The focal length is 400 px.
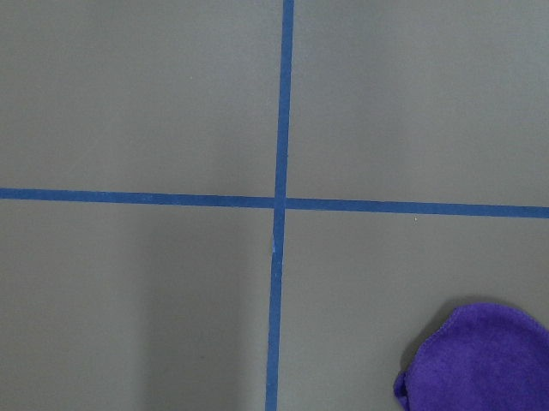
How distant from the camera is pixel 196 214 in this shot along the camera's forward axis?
35.8 cm

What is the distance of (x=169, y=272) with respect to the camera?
355mm

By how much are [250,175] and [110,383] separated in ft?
0.726

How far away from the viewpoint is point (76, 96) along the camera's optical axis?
0.369 m

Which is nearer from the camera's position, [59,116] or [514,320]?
[514,320]

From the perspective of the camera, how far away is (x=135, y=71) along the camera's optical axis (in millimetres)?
370

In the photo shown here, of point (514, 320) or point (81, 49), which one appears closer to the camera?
point (514, 320)

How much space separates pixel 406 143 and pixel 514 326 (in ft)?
0.601

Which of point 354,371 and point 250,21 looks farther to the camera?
point 250,21

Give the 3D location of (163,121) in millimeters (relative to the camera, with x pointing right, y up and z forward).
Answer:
(-103, 77, 366)

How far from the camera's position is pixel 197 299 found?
1.157 feet

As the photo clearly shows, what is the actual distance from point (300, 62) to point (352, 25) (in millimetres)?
60

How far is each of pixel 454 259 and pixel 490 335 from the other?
7.0 cm

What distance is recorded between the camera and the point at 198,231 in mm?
357

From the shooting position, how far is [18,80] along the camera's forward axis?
37.2 centimetres

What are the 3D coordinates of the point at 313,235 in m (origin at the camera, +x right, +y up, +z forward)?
(0.034, -0.028, 0.354)

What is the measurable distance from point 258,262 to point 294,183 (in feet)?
0.255

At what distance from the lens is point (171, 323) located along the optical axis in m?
0.352

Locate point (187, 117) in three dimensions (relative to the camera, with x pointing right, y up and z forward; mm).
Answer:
(-81, 80, 365)

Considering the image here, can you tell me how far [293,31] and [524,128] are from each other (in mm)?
228

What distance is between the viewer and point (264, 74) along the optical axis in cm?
36.7
